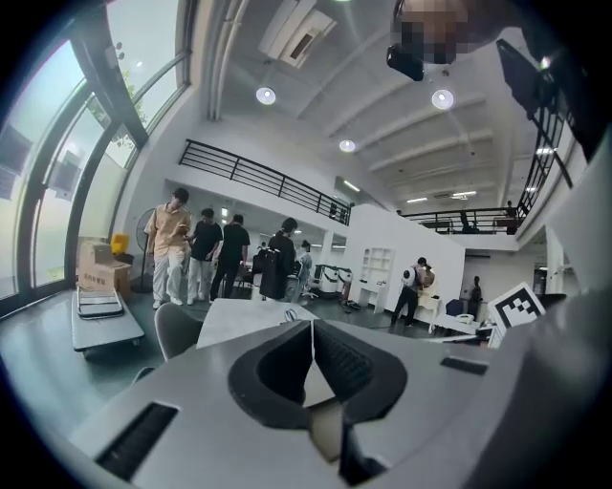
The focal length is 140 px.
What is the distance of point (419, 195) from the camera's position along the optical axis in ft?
20.91

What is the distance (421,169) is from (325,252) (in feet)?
18.04

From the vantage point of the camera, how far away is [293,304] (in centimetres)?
110.1

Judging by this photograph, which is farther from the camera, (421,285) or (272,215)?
(272,215)

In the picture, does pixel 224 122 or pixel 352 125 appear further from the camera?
pixel 352 125

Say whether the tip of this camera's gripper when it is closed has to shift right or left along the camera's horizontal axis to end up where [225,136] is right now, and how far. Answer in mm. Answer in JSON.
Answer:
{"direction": "left", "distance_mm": 2454}

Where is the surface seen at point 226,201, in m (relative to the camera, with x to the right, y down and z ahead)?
(-2.497, -1.367, 3.876)

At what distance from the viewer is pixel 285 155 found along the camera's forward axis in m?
4.20

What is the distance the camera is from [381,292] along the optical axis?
11.059ft

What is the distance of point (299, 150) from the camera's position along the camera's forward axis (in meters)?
4.44

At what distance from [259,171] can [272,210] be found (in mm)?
1251

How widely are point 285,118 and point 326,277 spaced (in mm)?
5523

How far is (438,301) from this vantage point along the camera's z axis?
2.34 metres

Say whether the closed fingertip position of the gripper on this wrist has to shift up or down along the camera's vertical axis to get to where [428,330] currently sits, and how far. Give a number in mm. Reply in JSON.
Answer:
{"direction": "down", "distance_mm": 1676}

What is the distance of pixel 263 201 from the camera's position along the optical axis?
376.9cm

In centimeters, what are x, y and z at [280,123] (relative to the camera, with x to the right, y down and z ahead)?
(-98.6, -422.4, 398.4)

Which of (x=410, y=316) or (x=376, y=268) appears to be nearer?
(x=410, y=316)

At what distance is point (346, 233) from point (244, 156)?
4.31 m

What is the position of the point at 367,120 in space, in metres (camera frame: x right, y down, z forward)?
(1.928, -4.235, 3.711)

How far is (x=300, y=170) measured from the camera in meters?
4.50

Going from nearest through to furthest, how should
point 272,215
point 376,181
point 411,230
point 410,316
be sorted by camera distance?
point 410,316, point 411,230, point 272,215, point 376,181

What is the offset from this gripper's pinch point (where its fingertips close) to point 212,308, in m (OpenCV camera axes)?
(-0.537, 0.283, 0.560)

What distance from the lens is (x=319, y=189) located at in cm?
493.7

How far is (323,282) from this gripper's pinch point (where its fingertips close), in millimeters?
4124

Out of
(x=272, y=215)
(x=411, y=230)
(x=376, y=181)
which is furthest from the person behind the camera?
(x=376, y=181)

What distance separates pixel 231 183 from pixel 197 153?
1375 mm

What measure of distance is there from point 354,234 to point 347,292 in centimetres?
207.7
